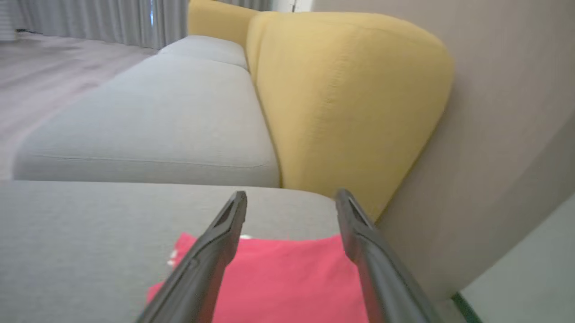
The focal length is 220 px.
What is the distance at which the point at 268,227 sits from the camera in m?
0.320

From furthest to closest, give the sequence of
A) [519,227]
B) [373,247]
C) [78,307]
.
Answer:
[519,227] → [78,307] → [373,247]

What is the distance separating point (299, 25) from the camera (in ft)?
2.060

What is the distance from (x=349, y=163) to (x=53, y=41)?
142.54 inches

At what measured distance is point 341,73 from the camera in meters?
0.399

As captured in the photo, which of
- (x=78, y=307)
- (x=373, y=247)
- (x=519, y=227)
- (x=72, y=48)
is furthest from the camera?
(x=72, y=48)

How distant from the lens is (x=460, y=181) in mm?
458

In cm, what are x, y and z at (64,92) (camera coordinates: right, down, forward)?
(-142.4, -55.4, 134.4)

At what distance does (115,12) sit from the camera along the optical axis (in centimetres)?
257.9

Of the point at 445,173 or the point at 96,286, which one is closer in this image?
the point at 96,286

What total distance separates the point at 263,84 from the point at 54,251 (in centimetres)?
96.6

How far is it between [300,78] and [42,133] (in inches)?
21.96

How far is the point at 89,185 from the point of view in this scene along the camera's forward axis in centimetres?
32.7

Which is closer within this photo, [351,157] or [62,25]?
[351,157]

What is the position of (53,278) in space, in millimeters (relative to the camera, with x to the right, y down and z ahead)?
(-220, 93, 196)

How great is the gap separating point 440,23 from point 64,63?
105.10 inches

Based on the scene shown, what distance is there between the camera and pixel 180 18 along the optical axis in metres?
2.747

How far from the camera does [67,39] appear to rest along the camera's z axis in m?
2.509

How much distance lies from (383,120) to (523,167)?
24.4 cm

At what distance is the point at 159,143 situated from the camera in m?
0.473

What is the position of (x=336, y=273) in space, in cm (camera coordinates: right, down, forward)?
(5.2, 10.1, 23.4)

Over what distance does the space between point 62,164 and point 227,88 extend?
602 millimetres

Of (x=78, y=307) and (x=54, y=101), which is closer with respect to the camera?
(x=78, y=307)
